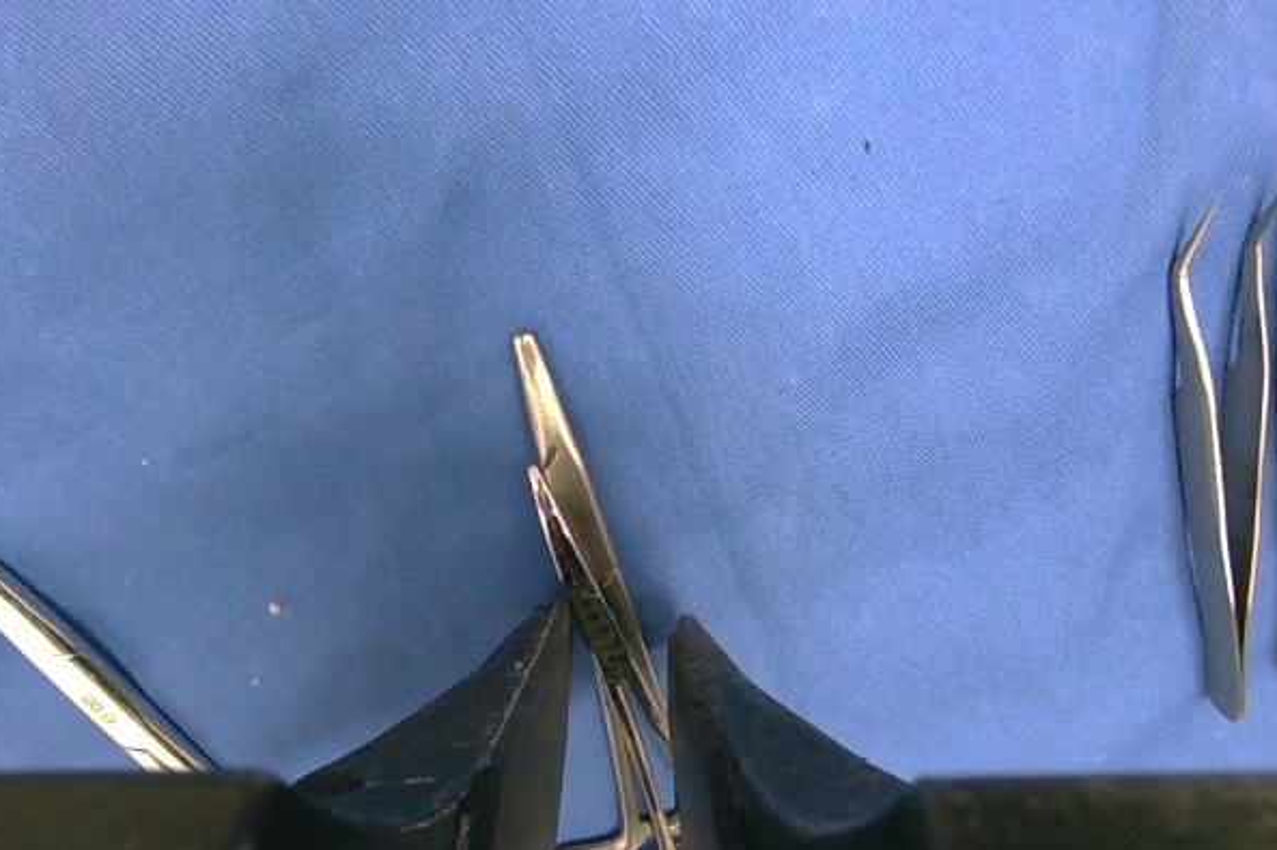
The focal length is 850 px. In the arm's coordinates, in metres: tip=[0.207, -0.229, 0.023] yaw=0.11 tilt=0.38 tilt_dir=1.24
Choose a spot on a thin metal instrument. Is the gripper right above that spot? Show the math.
Thin metal instrument: at (85, 676)
Spot straight below the gripper: (615, 628)
Error right in the image ≈ -0.087 m
Error up in the image ≈ 0.002 m
Image right, in the arm's axes = (cos(yaw), sin(yaw)) = (cos(0.11), sin(0.11)) = (0.994, 0.110)
Image up, in the arm's axes = (-sin(yaw), cos(yaw)) = (-0.110, 0.994)
Move = error right × image right + error up × image up = -0.087 × (0.994, 0.110) + 0.002 × (-0.110, 0.994) = (-0.087, -0.008) m
New position = tip + move = (0.207, -0.229) + (-0.087, -0.008) = (0.120, -0.237) m
Distance to move = √((-0.087)² + (-0.008)²) = 0.087 m
Lined up (within 0.02 m)? 0.087 ≥ 0.02, so no
